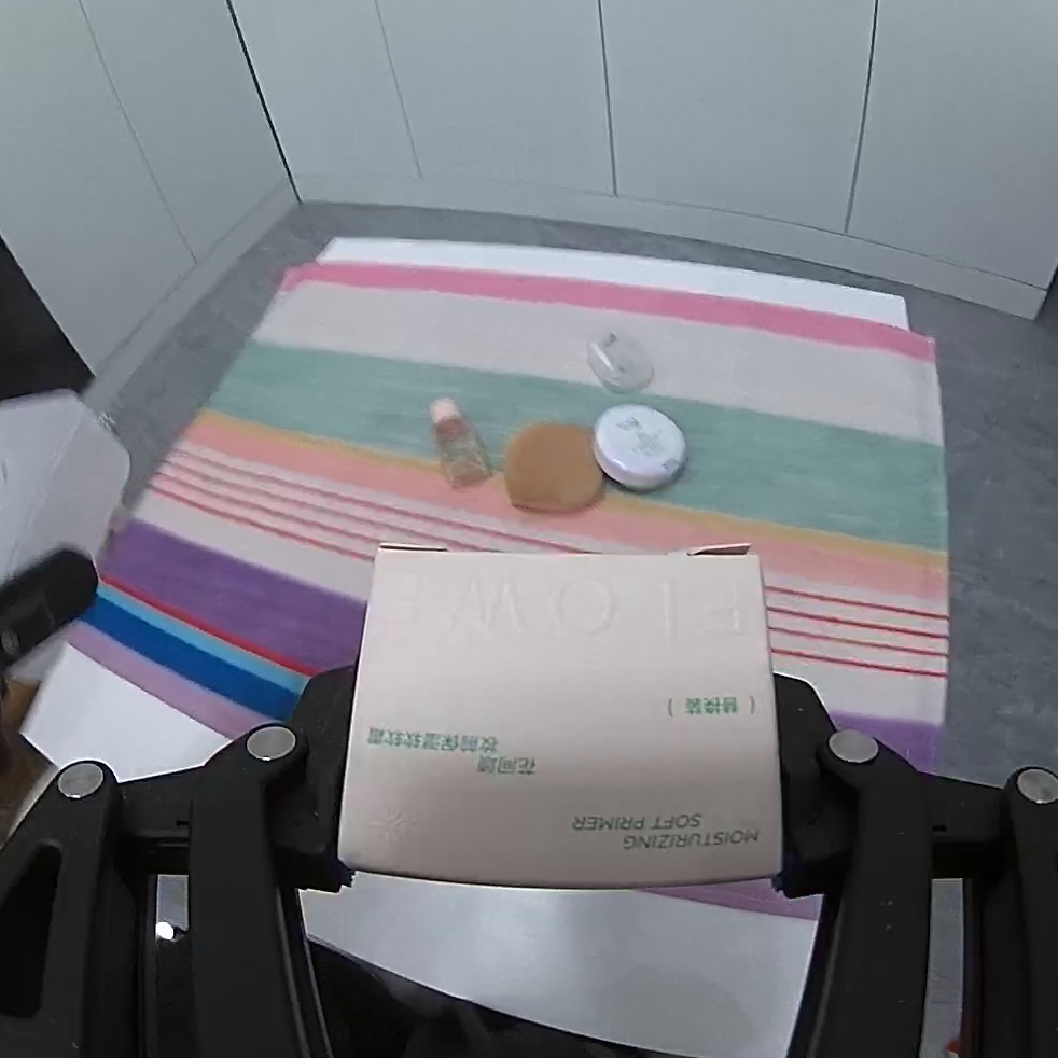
Poking the striped cloth at (236, 582) so it moves away from the image's vertical centre line: right or left side? Answer in JSON. Answer: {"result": "right"}
Which side edge, right or left, could the striped cloth at (236, 582) reach only after the longer sideways trip? Answer in JSON. Answer: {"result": "right"}
